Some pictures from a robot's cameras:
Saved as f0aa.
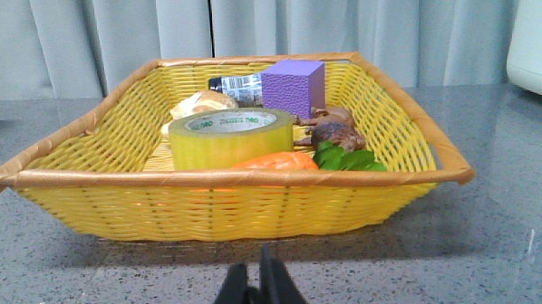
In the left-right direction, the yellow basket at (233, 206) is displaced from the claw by 0.6 inches left.
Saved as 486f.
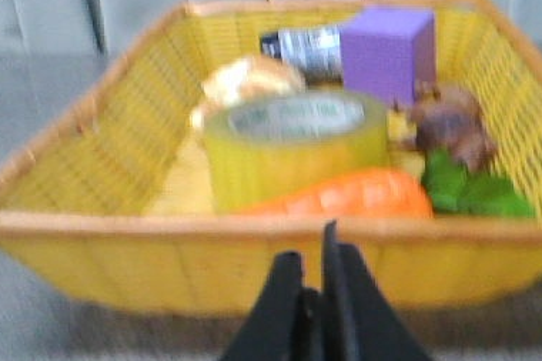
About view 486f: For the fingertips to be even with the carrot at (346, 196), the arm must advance 8.4 inches.
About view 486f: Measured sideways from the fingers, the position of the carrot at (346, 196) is 0.6 inches right.
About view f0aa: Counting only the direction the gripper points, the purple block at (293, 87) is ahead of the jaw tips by 16.4 inches.
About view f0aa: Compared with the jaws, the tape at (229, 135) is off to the left.
